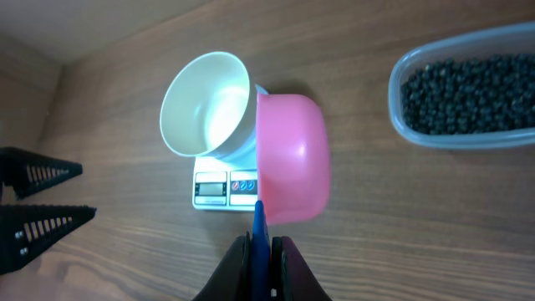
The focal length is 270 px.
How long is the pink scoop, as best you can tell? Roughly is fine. 6 cm
